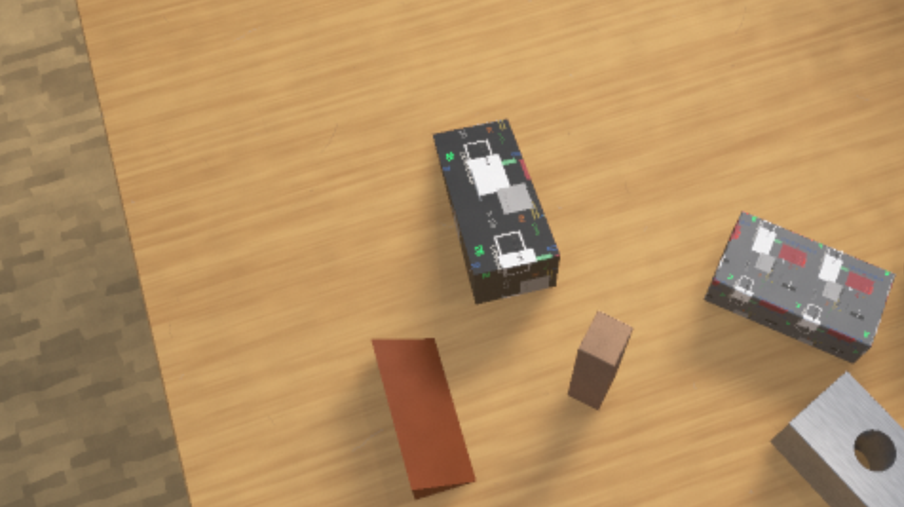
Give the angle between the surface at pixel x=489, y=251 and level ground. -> About 22 degrees
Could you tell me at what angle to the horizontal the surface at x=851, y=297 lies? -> About 0 degrees
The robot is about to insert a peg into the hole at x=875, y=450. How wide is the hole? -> About 0.029 metres
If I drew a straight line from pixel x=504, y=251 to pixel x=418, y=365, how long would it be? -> About 0.105 metres
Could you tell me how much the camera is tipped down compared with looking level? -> About 67 degrees
